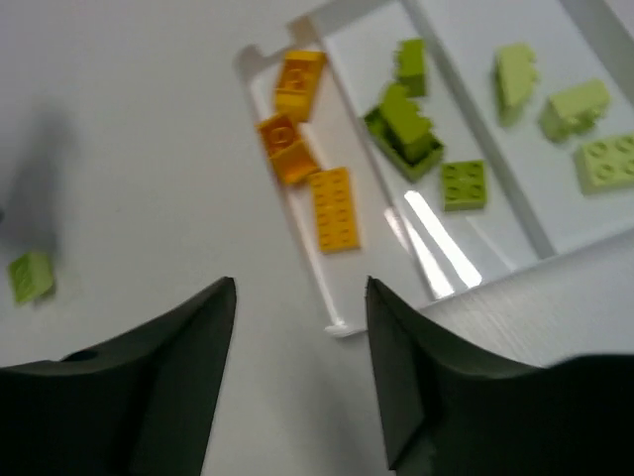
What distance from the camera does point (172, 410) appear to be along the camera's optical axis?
0.282ft

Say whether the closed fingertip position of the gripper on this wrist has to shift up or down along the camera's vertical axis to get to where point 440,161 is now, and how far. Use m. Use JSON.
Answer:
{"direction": "up", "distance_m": 0.080}

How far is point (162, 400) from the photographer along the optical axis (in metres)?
0.081

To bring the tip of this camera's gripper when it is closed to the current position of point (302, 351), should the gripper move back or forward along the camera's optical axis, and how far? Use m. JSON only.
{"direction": "forward", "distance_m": 0.158}

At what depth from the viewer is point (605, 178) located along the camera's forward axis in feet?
0.831

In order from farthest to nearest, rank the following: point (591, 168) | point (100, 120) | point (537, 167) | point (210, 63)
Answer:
1. point (100, 120)
2. point (210, 63)
3. point (537, 167)
4. point (591, 168)

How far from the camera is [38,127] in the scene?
0.455 m

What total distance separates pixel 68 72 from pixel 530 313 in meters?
0.546

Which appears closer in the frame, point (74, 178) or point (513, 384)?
point (513, 384)

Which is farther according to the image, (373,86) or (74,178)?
(74,178)

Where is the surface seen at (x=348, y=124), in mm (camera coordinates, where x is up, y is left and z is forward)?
(103, -27, 333)

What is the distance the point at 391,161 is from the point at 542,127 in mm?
112

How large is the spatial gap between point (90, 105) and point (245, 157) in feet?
0.718

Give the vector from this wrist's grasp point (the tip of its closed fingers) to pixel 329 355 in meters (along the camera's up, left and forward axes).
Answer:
(-0.070, -0.016, 0.151)

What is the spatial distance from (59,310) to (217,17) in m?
0.344

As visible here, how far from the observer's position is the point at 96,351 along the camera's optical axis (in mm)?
79

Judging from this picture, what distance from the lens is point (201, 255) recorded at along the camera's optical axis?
0.353 metres

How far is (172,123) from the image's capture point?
1.293ft

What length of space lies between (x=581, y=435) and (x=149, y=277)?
37.8cm

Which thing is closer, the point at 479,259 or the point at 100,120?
the point at 479,259

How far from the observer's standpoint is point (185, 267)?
35.5 cm

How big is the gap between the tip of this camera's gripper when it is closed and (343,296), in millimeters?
161

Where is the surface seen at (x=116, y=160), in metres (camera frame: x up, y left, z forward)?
(0.088, 0.212, 0.407)

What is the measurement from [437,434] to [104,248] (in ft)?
1.315

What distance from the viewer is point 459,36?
0.319 metres

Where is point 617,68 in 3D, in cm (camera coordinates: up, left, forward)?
(12.4, -21.4, 27.3)

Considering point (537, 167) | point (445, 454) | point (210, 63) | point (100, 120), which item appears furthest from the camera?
point (100, 120)
